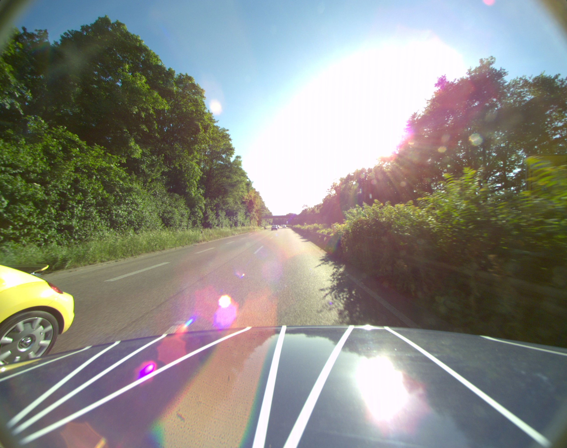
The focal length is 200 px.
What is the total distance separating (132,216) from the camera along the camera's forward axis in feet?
45.8

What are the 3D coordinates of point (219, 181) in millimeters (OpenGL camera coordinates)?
(-14339, 9986, -44067)

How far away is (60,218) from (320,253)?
13057 millimetres

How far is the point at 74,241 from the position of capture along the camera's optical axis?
1017cm

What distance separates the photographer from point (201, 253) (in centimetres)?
1264

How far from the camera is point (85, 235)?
10764 mm

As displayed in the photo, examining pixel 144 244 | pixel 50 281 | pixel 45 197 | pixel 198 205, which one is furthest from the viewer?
pixel 198 205

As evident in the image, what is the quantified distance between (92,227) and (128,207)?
3.13 meters

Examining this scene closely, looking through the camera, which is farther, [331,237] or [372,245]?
[331,237]

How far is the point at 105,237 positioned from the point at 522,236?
45.5 ft

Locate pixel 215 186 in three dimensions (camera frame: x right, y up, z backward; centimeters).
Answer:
(-1473, 855, -4255)

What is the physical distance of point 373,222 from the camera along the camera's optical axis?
564 cm

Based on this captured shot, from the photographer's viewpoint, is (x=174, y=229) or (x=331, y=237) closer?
(x=331, y=237)

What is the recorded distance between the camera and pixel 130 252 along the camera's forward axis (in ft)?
35.9

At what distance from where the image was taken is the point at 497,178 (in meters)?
21.1

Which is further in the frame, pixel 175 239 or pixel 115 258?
pixel 175 239

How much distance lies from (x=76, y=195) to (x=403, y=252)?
49.4ft

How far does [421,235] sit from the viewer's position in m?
3.91

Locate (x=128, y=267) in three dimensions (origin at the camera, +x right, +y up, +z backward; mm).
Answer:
(-6880, -1819, -8771)

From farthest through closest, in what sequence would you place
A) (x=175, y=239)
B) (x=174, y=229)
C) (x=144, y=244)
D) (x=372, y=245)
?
(x=174, y=229)
(x=175, y=239)
(x=144, y=244)
(x=372, y=245)

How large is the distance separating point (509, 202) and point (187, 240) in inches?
743

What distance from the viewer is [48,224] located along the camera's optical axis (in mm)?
8972

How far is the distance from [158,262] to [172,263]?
0.97 m
